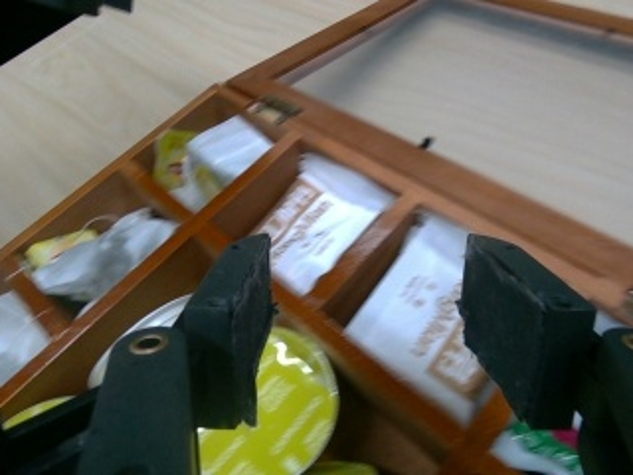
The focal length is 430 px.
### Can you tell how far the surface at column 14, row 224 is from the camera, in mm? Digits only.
275

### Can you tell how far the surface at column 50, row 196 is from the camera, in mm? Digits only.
282

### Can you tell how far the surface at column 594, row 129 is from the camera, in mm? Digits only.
223

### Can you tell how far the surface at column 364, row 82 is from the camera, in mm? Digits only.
281

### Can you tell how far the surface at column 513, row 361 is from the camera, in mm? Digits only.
77

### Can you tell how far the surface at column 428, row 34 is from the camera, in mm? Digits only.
296

